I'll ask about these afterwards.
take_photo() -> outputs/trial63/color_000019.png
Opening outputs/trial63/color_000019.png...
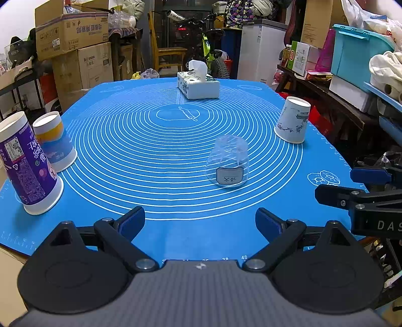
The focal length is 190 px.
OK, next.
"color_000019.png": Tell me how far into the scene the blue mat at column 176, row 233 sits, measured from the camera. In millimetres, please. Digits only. 188
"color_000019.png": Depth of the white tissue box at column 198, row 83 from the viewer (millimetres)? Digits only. 457
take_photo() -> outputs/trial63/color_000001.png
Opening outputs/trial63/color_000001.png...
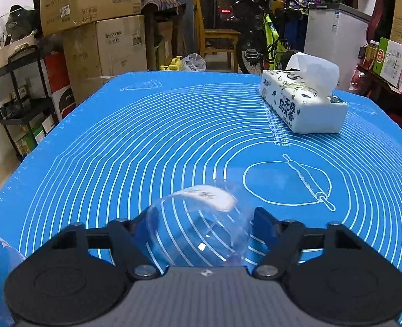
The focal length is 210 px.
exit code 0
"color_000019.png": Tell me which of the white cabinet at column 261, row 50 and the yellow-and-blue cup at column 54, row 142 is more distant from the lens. white cabinet
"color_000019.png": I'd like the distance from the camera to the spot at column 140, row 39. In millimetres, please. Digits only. 1627
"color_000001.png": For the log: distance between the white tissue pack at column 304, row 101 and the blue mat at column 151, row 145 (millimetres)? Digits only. 194
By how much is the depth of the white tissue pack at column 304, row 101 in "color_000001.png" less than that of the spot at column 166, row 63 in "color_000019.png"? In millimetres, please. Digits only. 1829
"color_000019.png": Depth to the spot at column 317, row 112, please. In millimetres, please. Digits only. 793
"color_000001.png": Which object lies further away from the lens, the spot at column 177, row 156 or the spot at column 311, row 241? spot at column 177, row 156
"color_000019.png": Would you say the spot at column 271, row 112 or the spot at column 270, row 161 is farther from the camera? spot at column 271, row 112
